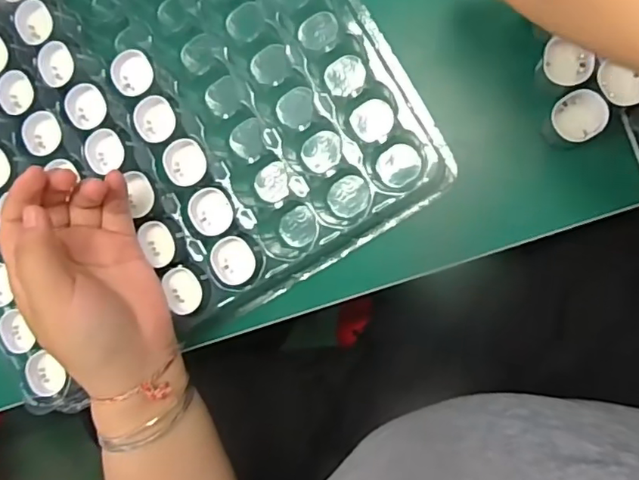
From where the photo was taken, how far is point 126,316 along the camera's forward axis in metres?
0.322

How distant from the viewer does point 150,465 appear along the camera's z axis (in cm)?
34.2

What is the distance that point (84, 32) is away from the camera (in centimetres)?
38.3

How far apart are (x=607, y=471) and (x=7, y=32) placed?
437mm

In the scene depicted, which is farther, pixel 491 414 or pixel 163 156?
pixel 163 156

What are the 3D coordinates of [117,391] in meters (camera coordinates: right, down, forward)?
(-0.116, 0.086, 0.325)

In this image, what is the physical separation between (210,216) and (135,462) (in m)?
0.156

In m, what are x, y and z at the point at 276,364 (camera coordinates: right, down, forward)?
(-0.043, 0.121, 0.556)

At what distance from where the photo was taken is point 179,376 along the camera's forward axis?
0.353 m

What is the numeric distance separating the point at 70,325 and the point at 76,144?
0.136 metres

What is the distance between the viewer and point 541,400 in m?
0.277

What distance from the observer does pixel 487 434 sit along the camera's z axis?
253mm

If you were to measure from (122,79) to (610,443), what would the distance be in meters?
0.354

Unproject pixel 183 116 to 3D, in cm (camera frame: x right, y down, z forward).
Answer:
(-9.0, -8.3, 36.4)

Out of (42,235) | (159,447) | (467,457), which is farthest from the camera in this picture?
(159,447)

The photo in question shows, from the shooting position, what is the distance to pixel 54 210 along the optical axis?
13.21 inches

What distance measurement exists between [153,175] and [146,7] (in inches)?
5.07

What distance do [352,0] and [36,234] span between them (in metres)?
0.250

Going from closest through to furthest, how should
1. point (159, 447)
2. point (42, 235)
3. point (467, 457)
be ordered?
point (467, 457), point (42, 235), point (159, 447)

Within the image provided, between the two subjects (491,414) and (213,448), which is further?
(213,448)

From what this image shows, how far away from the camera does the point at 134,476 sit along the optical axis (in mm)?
345

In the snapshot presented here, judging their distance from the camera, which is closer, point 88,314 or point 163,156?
point 88,314

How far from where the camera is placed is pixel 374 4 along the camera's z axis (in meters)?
0.372
